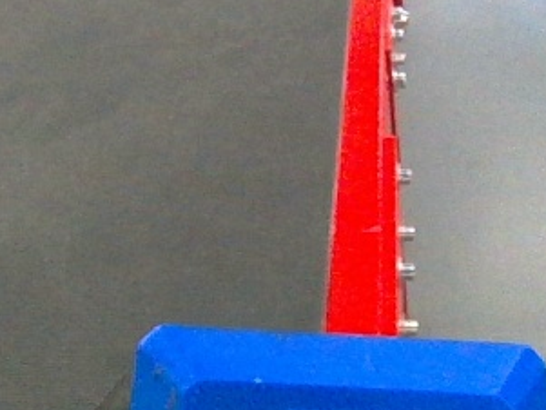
I want to know how far the surface at (195, 372) is from the surface at (209, 280). No need to be exact. -> 0.37 meters
What is the distance between the camera and the surface at (106, 31)? No need to be exact. -> 0.72 meters
Which one is farther, camera-wise: the surface at (100, 189) or the surface at (195, 372)? -> the surface at (100, 189)
So which is further, the surface at (209, 280) or the surface at (243, 341)? -> the surface at (209, 280)
